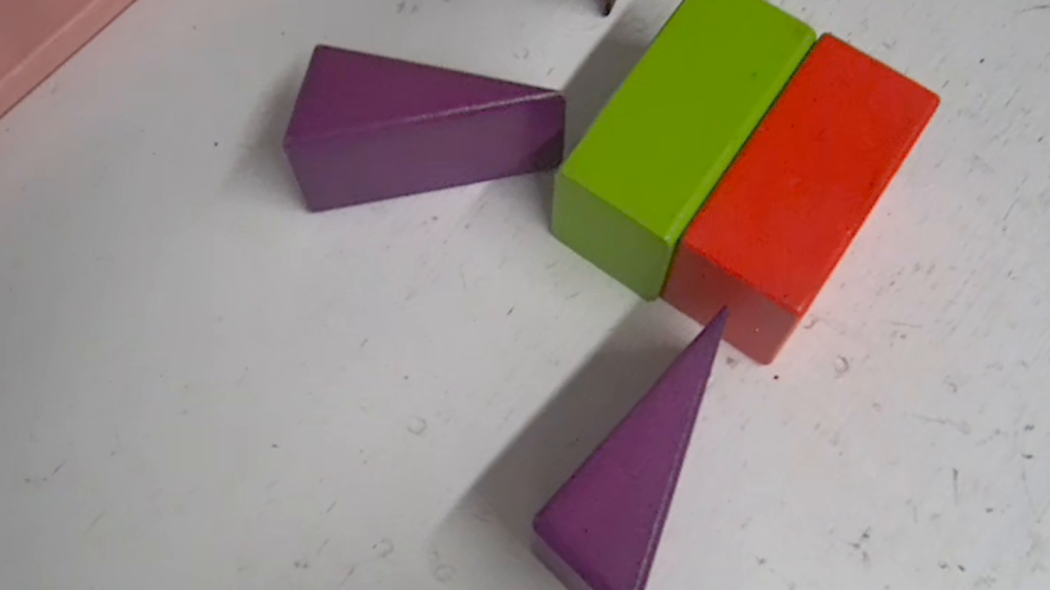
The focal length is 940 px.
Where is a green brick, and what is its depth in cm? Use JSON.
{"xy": [669, 132], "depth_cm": 20.3}
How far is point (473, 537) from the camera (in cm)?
20.9
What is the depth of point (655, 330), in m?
0.221
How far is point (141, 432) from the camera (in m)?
0.220
